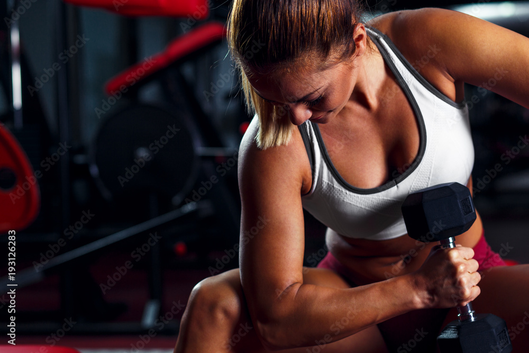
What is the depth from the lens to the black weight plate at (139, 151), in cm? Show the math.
Edge pixels: (94, 153), (195, 153)
Actual span across the line of sight: about 27.3 cm
Span in the image = 195 - 94 = 101 px
Focal length: about 1380 px
Distance from the camera = focal length * actual span / span in the image = 1380 * 27.3 / 101 = 373.0 cm
